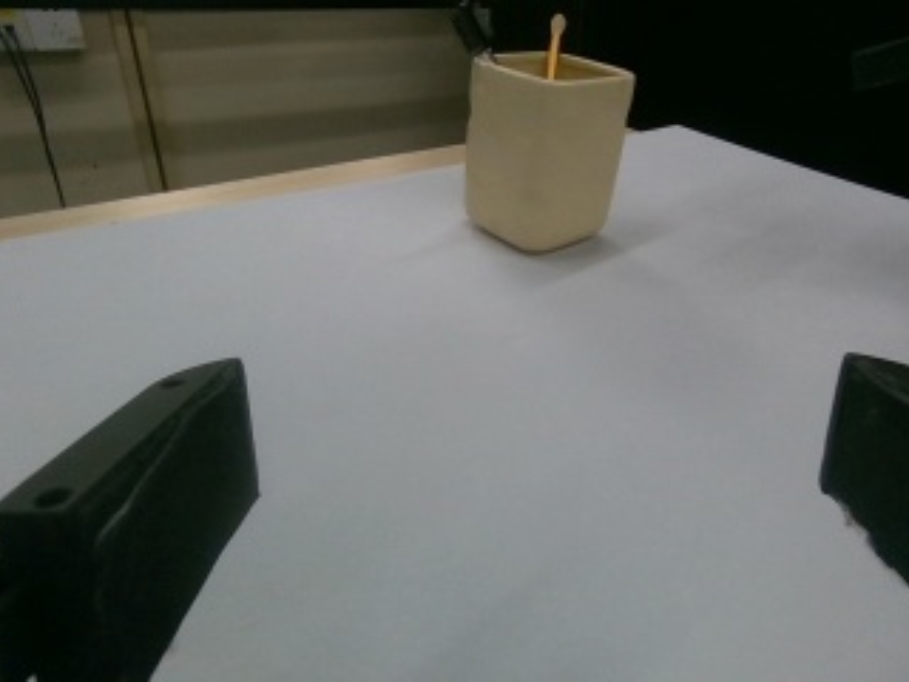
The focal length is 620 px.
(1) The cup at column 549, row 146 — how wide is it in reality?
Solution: About 97 millimetres
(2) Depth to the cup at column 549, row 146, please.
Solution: About 363 millimetres
